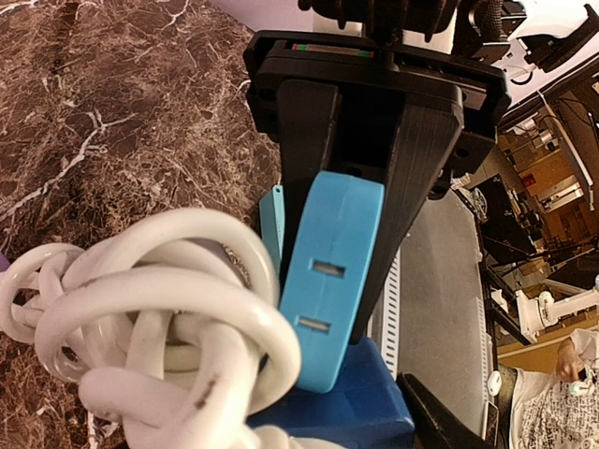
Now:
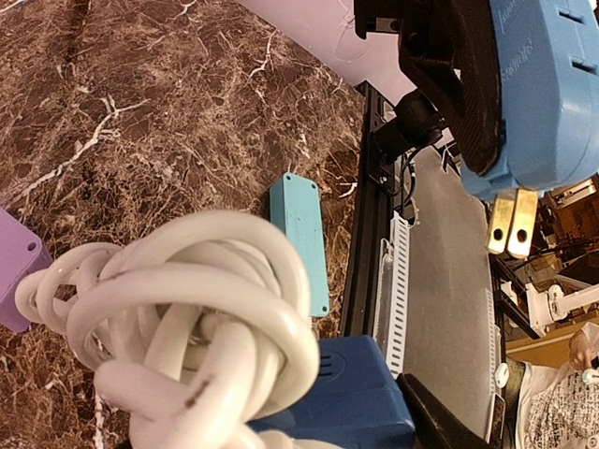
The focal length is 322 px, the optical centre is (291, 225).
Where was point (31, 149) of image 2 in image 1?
[16, 165]
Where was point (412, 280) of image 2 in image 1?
[403, 292]
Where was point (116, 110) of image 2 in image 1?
[103, 125]
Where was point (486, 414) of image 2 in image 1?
[480, 422]
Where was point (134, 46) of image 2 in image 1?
[121, 58]
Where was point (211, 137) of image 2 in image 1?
[200, 152]
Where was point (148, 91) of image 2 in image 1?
[135, 104]
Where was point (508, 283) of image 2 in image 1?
[498, 291]
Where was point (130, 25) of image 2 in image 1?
[118, 36]
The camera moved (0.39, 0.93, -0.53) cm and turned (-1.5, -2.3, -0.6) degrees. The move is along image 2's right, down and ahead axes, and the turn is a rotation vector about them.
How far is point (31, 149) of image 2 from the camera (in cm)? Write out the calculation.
Same point in image 1: (16, 165)
Lens distortion: too large to triangulate
Depth by eye ≈ 22.1 cm
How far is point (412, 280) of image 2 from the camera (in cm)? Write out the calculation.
Same point in image 1: (403, 292)
Lens distortion: too large to triangulate
Depth by eye ≈ 47.8 cm
